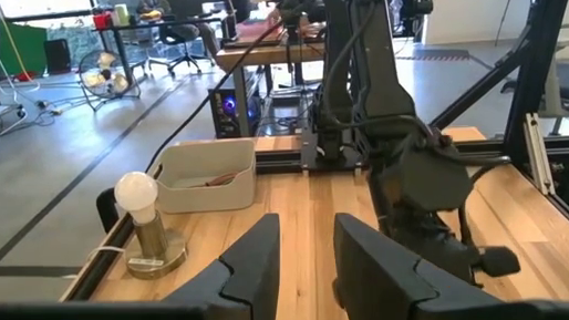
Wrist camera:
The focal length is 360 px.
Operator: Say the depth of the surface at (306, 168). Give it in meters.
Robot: 0.749 meters
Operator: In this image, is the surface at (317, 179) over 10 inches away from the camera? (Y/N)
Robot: Y
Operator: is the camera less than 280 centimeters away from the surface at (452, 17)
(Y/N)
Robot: N
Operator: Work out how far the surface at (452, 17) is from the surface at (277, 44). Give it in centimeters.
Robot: 386.1 centimeters
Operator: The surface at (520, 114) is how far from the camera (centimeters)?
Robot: 67.2 centimeters
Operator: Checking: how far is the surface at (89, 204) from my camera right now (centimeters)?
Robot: 231.5 centimeters
